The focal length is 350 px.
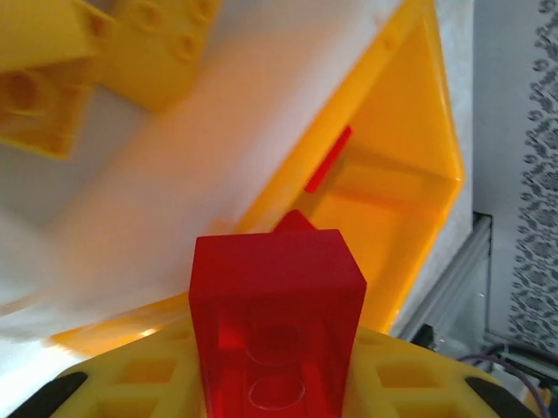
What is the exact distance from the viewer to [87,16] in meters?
0.10

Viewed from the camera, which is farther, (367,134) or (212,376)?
(367,134)

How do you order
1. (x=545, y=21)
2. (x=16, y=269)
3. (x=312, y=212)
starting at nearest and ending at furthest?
(x=16, y=269) → (x=312, y=212) → (x=545, y=21)

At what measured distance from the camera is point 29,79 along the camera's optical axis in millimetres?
97

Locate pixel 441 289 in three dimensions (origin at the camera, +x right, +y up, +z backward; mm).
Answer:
(212, -105, -451)

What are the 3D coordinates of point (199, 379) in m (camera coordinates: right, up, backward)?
(-0.015, -0.033, -0.066)

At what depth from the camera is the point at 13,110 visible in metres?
0.10

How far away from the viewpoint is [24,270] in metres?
0.13

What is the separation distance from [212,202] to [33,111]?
3.37 inches

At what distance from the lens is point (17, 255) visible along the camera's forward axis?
0.414ft

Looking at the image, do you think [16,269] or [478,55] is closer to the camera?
[16,269]

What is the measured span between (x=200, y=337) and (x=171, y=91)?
109 mm

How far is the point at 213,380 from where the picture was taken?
2.71 inches

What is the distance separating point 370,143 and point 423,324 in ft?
1.01

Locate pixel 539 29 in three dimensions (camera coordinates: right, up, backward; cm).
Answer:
(27.9, 19.2, -37.4)

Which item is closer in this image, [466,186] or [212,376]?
[212,376]

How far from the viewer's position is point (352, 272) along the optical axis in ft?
0.22

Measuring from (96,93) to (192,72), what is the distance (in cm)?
3.7

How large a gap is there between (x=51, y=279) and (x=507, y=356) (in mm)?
771

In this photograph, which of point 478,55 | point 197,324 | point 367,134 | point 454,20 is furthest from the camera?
point 478,55

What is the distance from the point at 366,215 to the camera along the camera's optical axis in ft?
0.73

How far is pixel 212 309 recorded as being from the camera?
0.06 meters

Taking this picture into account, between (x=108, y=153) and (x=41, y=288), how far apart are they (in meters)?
0.06
